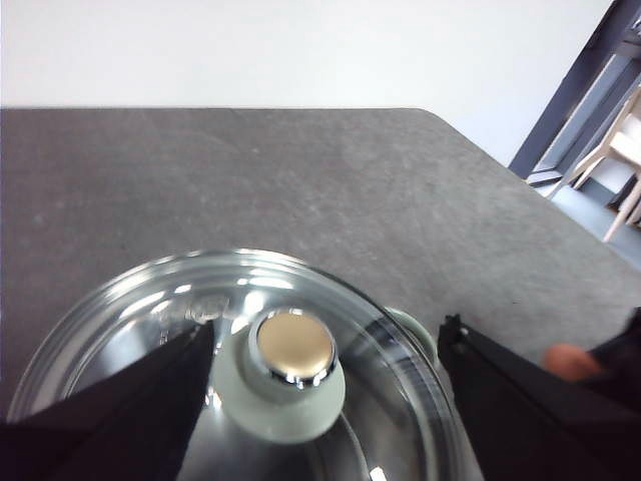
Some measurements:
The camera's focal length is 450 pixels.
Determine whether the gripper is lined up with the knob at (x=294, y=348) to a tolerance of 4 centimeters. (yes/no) no
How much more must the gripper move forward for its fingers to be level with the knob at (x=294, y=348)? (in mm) 76 millimeters or so.
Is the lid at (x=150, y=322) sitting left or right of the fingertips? My answer: left.
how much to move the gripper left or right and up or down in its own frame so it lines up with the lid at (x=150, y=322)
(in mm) Move 116 millimeters to the left and 83 millimeters down.
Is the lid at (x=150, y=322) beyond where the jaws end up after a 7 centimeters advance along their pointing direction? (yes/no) yes
